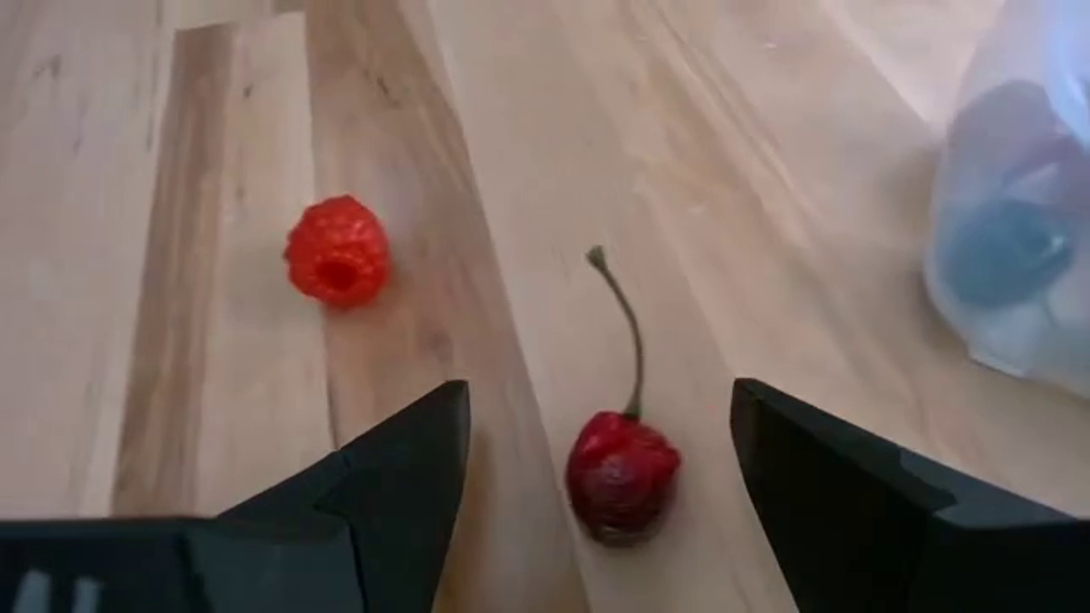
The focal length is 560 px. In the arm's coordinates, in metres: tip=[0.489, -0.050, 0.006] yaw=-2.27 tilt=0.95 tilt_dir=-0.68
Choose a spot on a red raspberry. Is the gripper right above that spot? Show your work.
Red raspberry: pixel (338, 246)
Going straight down, the gripper lands at: (609, 403)
Gap right in the image ≈ -0.058 m
Gap up in the image ≈ 0.033 m
Image right, in the arm's axes = (cos(yaw), sin(yaw)) = (cos(-2.27), sin(-2.27)) = (-0.644, -0.765)
Image up, in the arm's axes = (-sin(yaw), cos(yaw)) = (0.765, -0.644)
Move = gap right × image right + gap up × image up = -0.058 × (-0.644, -0.765) + 0.033 × (0.765, -0.644) = (0.063, 0.023) m
Goal = tip + move = (0.489, -0.050) + (0.063, 0.023) = (0.552, -0.027) m
Distance to move = √(0.063² + 0.023²) = 0.067 m
Lined up (within 0.02 m)? 0.067 ≥ 0.02, so no
